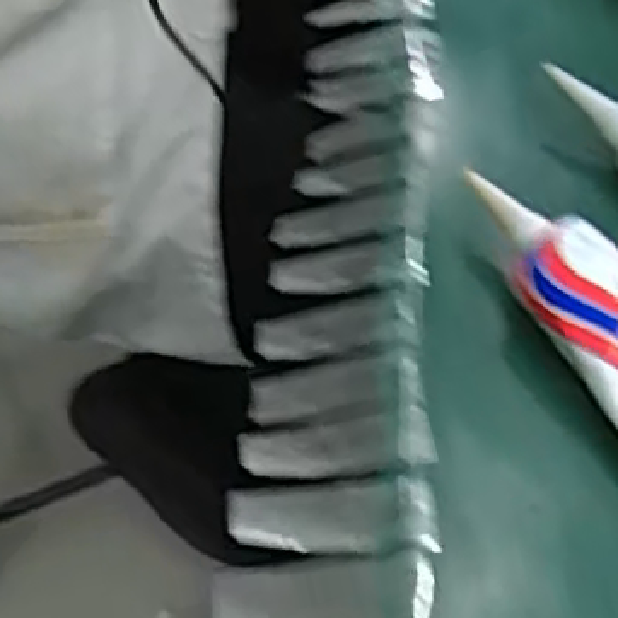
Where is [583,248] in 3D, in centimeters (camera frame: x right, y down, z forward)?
(8.2, -1.8, 33.1)

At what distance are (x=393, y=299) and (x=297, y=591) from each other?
103mm

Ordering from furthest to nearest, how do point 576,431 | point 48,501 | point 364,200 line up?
point 48,501, point 364,200, point 576,431

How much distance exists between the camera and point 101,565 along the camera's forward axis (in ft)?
3.459

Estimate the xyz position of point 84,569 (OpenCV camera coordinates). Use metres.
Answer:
(-0.205, 0.239, 1.049)

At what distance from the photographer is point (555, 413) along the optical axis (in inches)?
13.07

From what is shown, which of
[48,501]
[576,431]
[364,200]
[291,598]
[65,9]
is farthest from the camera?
[48,501]

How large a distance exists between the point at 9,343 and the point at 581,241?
0.989m

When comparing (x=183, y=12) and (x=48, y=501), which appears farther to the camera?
(x=48, y=501)

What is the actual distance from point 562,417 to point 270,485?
90 millimetres

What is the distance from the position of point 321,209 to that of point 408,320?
0.071 metres

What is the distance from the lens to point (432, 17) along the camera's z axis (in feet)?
1.564

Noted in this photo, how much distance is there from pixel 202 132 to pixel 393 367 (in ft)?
1.365

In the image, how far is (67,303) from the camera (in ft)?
2.462

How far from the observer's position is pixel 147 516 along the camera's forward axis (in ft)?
3.523

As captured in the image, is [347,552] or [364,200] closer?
[347,552]

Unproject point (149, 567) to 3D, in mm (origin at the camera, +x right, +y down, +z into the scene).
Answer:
(-149, 243, 1068)

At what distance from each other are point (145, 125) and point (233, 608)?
487 mm

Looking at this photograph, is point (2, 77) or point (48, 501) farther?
point (48, 501)

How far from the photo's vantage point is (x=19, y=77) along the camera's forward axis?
2.345ft

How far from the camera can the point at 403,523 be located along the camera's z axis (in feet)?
0.972

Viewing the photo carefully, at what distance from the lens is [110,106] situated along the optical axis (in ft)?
2.376

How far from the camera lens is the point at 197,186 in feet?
2.337
